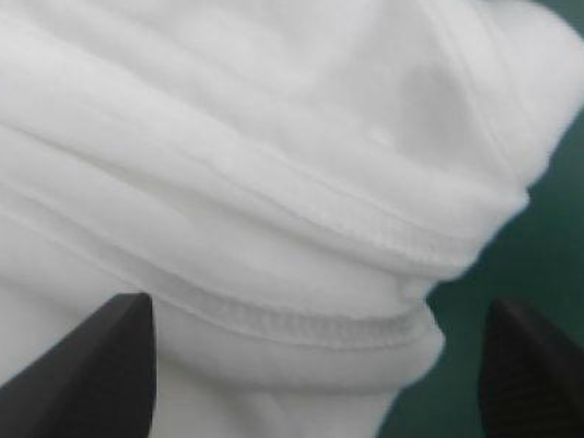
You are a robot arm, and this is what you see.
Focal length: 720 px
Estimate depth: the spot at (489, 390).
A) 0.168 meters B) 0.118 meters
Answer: B) 0.118 meters
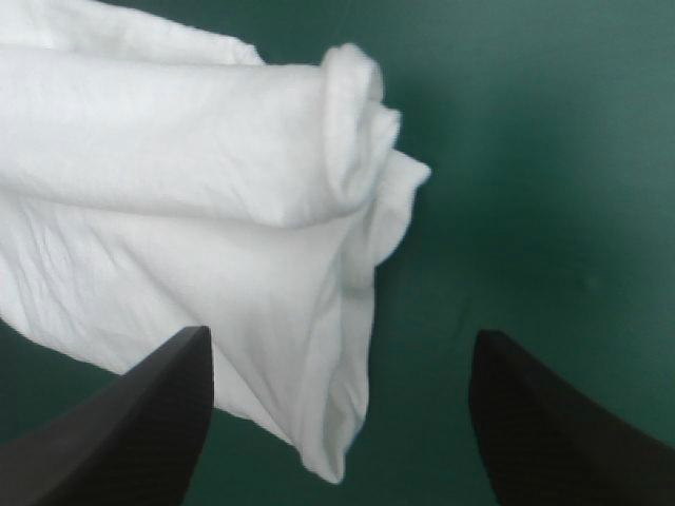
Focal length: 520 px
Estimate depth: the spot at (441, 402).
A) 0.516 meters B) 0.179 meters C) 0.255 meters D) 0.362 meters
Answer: B) 0.179 meters
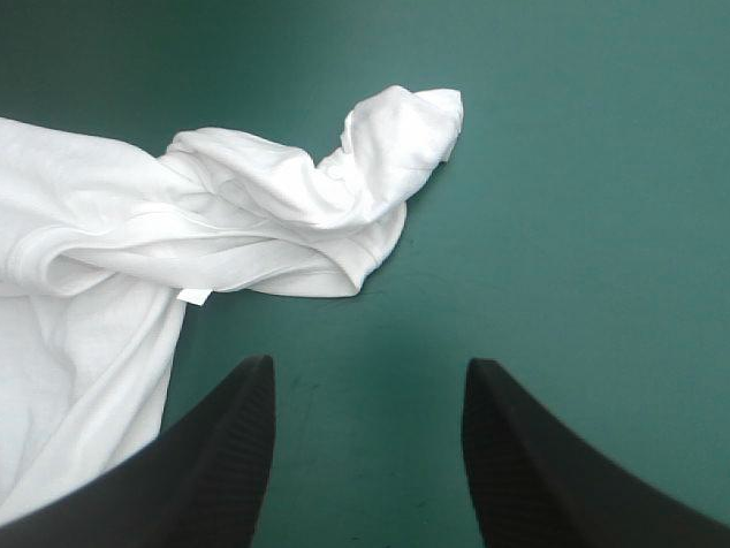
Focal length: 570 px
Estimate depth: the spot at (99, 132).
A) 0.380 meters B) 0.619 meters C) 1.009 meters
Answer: A) 0.380 meters
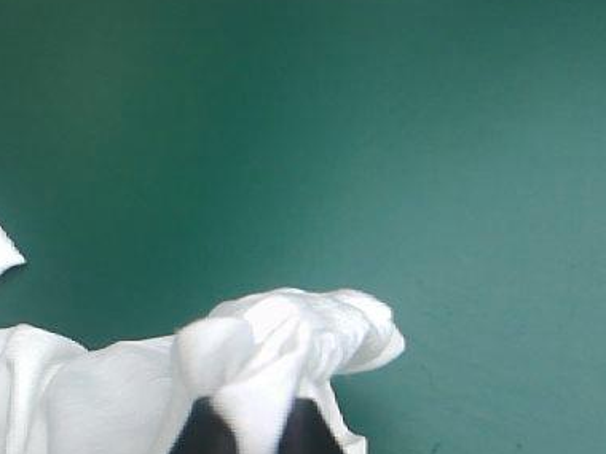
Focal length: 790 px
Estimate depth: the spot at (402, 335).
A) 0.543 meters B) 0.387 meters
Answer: B) 0.387 meters
